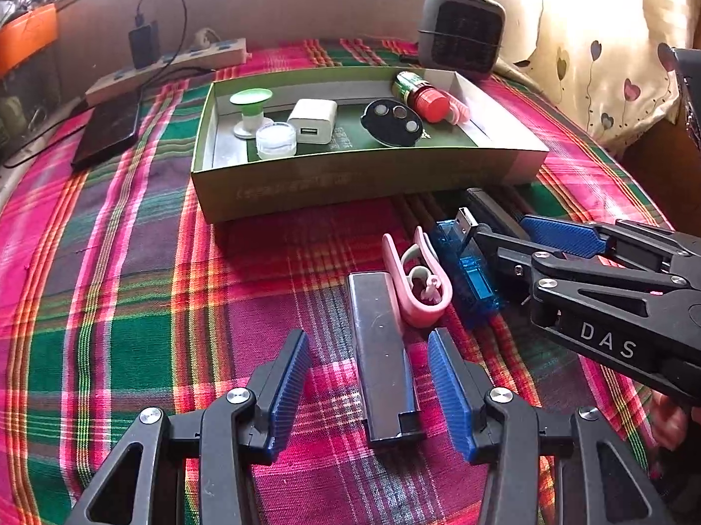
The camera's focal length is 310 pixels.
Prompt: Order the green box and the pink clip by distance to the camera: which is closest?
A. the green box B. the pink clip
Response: B

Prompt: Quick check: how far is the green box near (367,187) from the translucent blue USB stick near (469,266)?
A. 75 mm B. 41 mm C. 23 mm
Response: A

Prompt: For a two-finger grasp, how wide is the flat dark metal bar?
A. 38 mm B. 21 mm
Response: B

